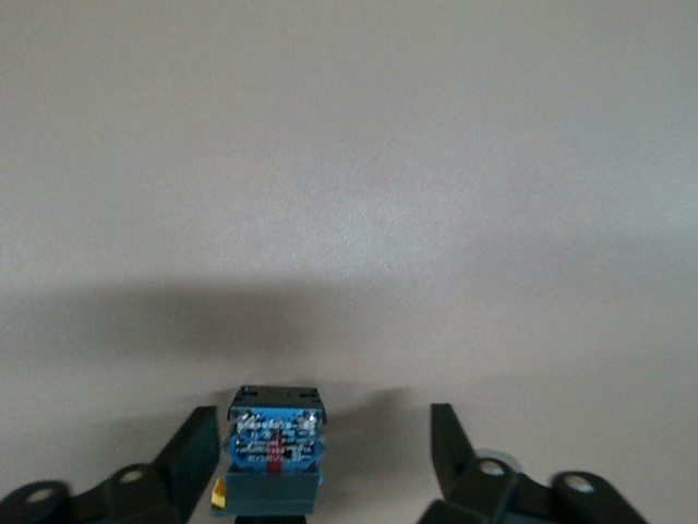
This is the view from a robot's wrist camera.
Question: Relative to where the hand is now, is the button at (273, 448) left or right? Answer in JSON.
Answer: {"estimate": "left"}

